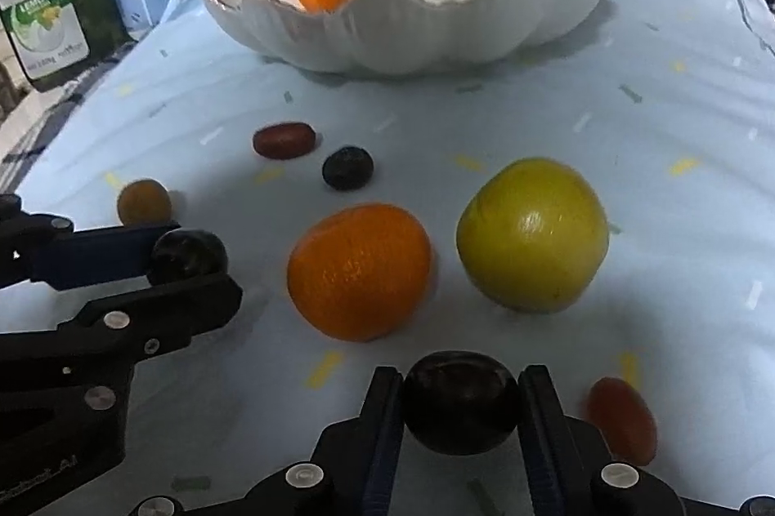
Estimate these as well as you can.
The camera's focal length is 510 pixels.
Width across the small orange fruit at column 360, row 269, please.
[A] 5 cm [B] 2 cm [C] 3 cm
[A] 5 cm

Width across the yellow-green fruit at column 532, row 233, please.
[A] 14 cm [B] 8 cm [C] 4 cm [D] 2 cm
[C] 4 cm

What's the distance from my viewpoint to the brown fruit at column 614, row 406?
[A] 29 cm [B] 13 cm
[B] 13 cm

how far away is the brown fruit at column 614, row 406 from the yellow-green fruit at column 532, row 233
[A] 11 cm [B] 6 cm [C] 21 cm
[B] 6 cm

Quick one: depth of the small orange fruit at column 360, row 269?
[A] 14 cm [B] 30 cm
[A] 14 cm

